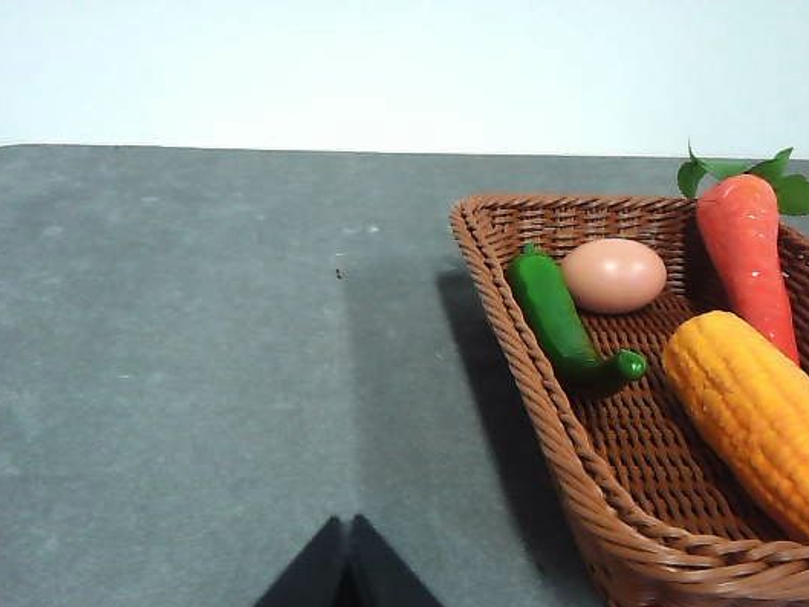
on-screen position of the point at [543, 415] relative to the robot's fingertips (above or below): above
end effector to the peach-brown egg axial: 28.3 cm
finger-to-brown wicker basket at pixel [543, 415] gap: 14.4 cm
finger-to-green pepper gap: 26.8 cm
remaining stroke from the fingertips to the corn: 14.5 cm
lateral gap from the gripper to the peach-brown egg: right: 14.9 cm
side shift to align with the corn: right: 15.8 cm
